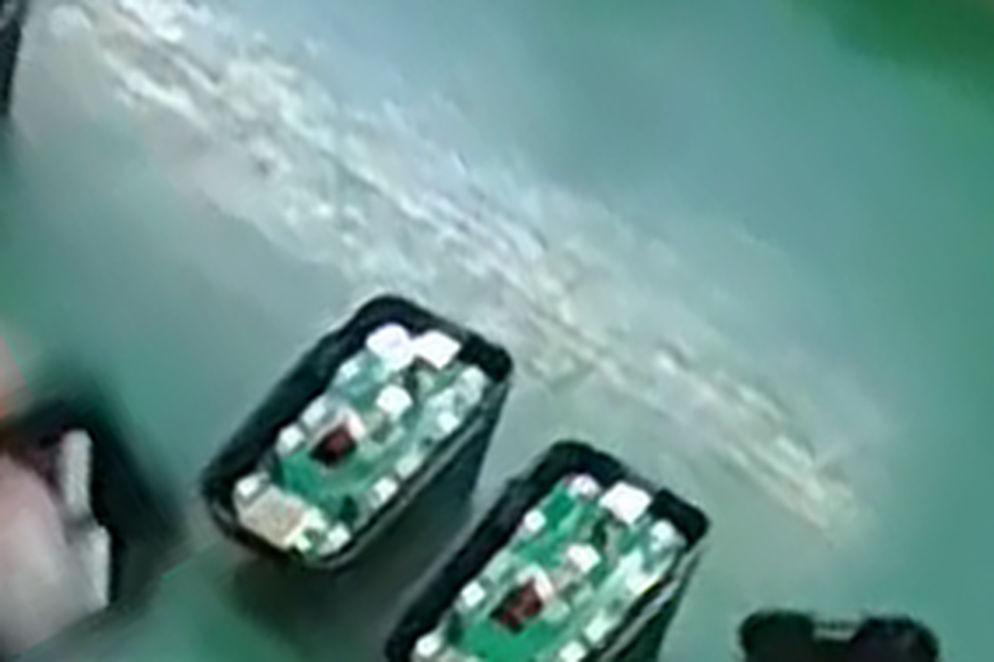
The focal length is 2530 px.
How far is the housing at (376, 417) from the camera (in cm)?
55.4
